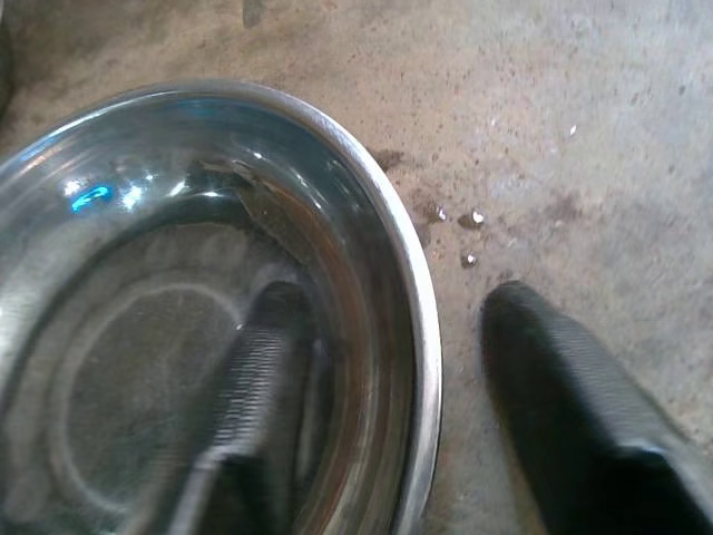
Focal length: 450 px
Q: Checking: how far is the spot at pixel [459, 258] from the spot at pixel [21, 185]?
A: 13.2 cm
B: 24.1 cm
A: A: 13.2 cm
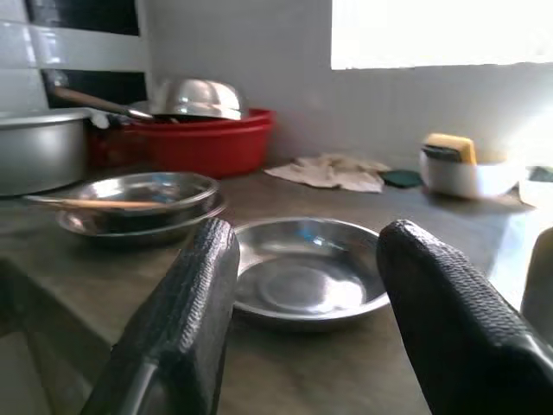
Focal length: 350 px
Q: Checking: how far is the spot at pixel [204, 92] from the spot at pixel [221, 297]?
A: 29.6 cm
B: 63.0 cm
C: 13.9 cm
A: B: 63.0 cm
